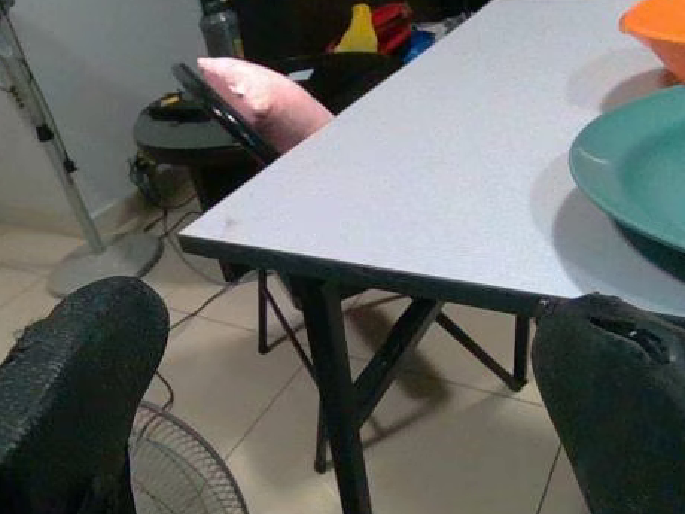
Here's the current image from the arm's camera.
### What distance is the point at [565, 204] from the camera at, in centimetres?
35.8 centimetres.

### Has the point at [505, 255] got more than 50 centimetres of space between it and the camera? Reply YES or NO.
NO.

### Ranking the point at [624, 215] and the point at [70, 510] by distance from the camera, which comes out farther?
The point at [624, 215].

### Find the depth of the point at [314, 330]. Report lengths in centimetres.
48.7 centimetres.

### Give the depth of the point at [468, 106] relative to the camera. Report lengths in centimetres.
53.4 centimetres.

